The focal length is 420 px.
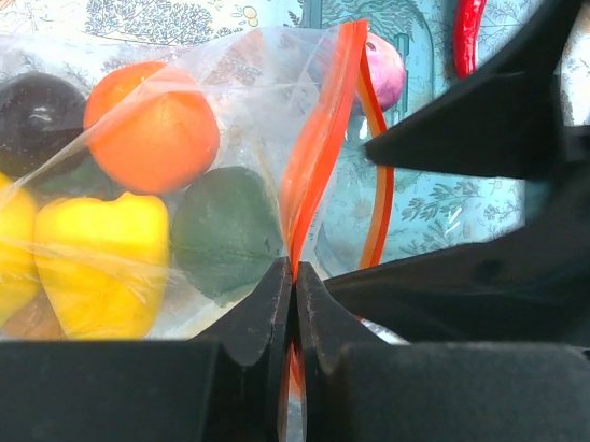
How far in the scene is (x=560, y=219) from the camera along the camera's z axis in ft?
0.327

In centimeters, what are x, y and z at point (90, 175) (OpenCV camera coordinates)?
(-11.3, -2.5, 23.3)

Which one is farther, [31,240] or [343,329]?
[31,240]

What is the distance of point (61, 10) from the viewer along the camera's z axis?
0.285 meters

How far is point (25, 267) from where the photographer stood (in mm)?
217

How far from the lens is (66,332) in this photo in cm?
22.9

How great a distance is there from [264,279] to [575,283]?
8.0 cm

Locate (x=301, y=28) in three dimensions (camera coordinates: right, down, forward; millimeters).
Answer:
(6, -163, 354)

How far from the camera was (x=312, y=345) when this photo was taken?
2.92 inches

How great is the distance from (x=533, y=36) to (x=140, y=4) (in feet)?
0.873

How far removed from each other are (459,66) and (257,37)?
0.203 meters

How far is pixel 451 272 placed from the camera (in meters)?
0.123

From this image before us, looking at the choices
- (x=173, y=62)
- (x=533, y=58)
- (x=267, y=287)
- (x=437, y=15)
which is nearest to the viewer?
(x=267, y=287)

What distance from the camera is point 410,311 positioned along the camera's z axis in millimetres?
148

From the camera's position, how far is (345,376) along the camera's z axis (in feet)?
0.106

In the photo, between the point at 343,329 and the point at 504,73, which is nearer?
the point at 343,329

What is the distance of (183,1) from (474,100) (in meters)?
0.240

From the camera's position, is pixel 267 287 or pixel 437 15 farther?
pixel 437 15

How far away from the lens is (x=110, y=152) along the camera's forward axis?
0.229 meters

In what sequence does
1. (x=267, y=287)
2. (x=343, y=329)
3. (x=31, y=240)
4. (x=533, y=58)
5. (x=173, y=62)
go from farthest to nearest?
(x=173, y=62)
(x=31, y=240)
(x=533, y=58)
(x=267, y=287)
(x=343, y=329)

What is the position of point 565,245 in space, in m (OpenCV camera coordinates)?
(0.063, 0.006, 0.097)

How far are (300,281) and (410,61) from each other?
34.8 cm

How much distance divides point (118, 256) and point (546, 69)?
0.218 metres
